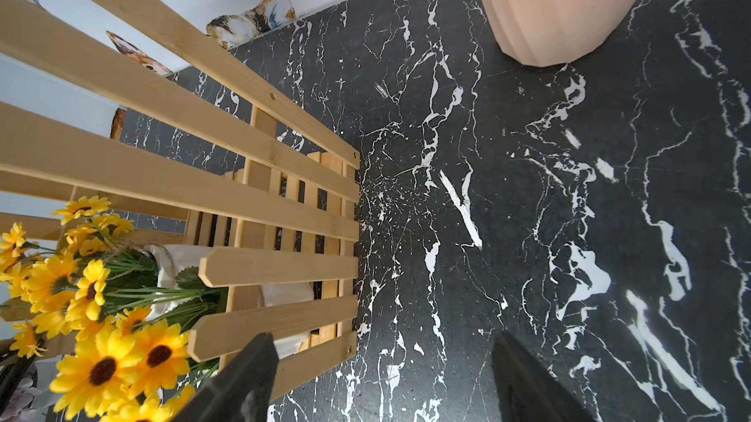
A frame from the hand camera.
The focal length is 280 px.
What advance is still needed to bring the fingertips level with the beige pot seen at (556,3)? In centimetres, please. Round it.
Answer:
Around 16 cm forward.
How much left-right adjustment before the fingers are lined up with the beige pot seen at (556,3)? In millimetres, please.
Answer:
My estimate is 114 mm to the right.
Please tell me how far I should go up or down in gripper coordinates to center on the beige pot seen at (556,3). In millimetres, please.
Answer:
It's 109 mm up in the gripper's frame.
